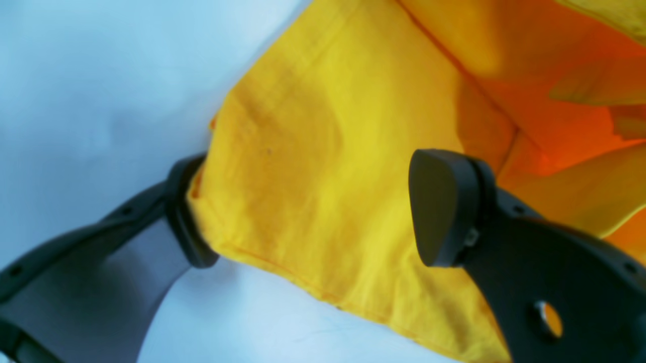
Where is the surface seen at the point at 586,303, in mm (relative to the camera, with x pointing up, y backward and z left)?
(-23, -52, -49)

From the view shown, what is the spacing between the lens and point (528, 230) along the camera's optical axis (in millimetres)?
63

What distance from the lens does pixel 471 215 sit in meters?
0.075

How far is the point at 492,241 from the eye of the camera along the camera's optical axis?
0.074 meters

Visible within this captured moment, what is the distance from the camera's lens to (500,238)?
7.1 cm

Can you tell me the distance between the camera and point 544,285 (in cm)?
6.0

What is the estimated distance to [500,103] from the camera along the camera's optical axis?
176mm

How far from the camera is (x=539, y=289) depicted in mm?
61

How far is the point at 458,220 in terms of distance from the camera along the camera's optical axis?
7.5 cm

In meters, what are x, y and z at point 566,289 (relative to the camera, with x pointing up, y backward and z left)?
(-0.021, -0.055, -0.049)

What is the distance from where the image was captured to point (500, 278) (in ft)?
0.234
